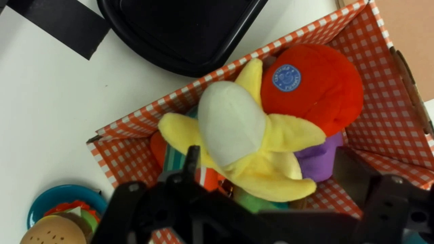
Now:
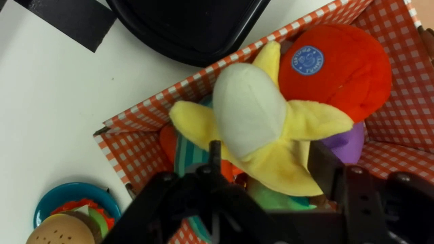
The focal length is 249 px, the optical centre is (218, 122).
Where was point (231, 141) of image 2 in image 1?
[214, 152]
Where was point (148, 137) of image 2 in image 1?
[139, 143]
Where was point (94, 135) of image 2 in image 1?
[87, 143]
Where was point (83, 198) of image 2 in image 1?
[75, 200]
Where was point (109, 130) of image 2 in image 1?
[101, 138]
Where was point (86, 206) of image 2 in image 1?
[79, 207]
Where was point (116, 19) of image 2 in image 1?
[110, 29]
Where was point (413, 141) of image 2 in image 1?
[388, 150]
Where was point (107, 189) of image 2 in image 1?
[100, 192]
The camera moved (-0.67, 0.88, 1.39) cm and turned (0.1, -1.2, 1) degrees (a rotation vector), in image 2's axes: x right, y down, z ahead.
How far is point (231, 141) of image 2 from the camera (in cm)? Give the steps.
In image 1: (214, 152)
Lens distortion: small
Corrected for the turn = (214, 152) rotated by (-0.1, 1.2, -1) degrees = (220, 152)
Shift in x = 220 − 231 = -11 px
Pixels from centre = 220 − 218 = 2 px
Depth = (focal length × move right − pixels from centre × move ahead) ÷ shift = (249 × (-0.67) − 2 × 1.39) ÷ (-11) = (-166.83 − 2.78) ÷ (-11) = -169.61 ÷ (-11) = 15.4 cm
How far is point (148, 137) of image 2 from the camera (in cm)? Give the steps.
In image 1: (139, 143)
Lens distortion: small
Corrected for the turn = (139, 143) rotated by (-0.1, 1.2, -1) degrees = (145, 145)
Shift in y = 145 − 137 = 8 px, too small to triangulate
Depth ≈ 24.4 cm
